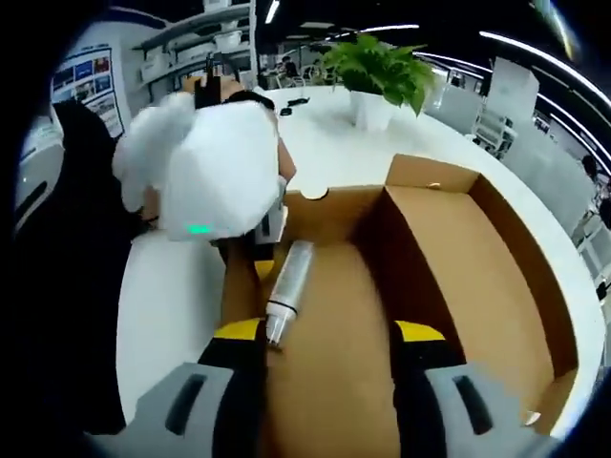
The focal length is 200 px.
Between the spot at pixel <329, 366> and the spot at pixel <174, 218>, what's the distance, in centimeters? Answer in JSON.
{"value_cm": 18.1}

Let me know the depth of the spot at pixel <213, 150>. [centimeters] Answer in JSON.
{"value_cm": 7.1}

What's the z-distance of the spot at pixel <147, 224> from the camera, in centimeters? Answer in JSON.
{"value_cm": 29.1}

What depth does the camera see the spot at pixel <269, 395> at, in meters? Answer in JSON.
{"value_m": 0.142}

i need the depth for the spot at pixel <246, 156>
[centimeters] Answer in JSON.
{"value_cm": 8.3}

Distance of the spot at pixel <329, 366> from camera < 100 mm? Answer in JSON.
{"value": false}

